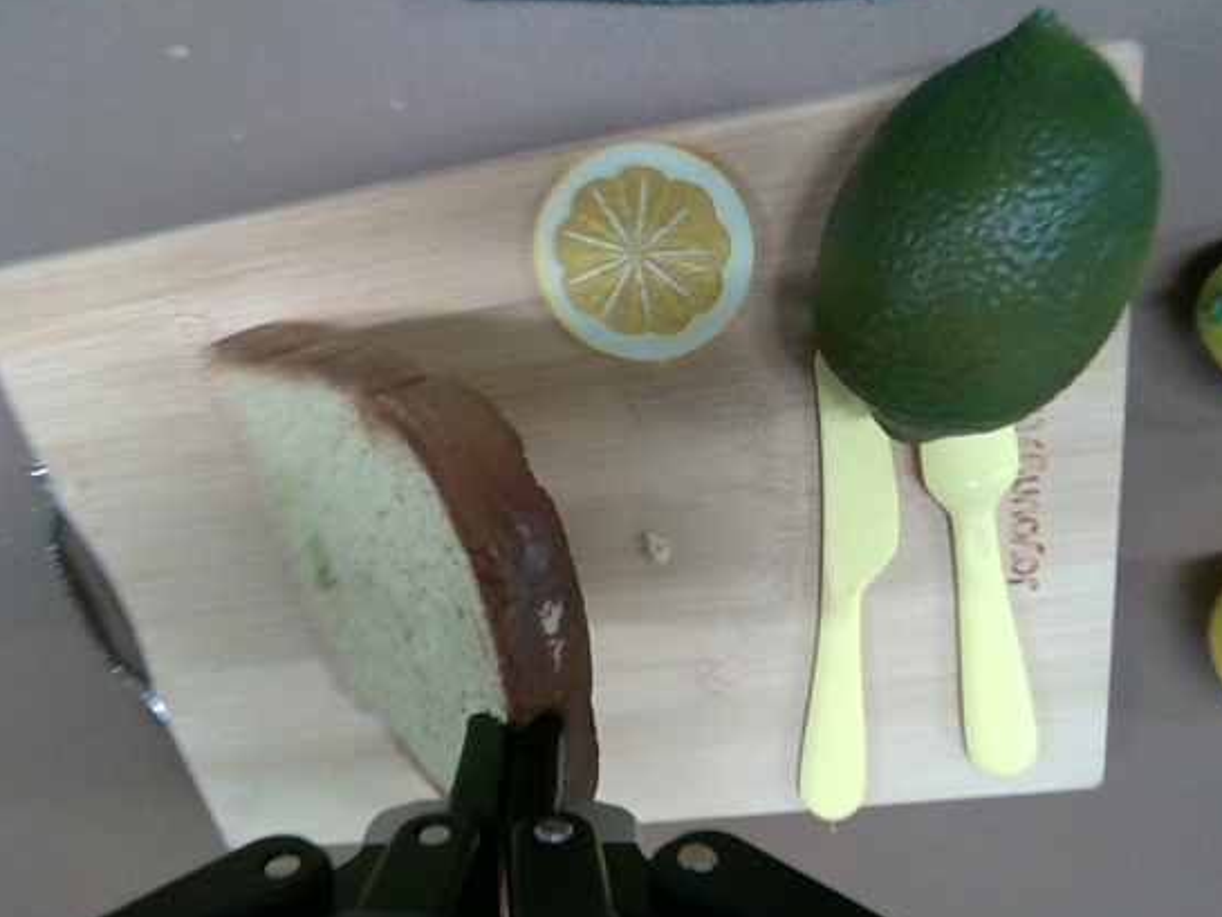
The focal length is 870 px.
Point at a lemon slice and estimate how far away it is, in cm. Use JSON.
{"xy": [642, 232], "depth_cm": 23.0}
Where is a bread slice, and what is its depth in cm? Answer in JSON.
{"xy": [422, 530], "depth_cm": 16.3}
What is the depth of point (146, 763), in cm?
34.8
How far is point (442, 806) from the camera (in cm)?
13.3
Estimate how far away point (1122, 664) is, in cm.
28.9
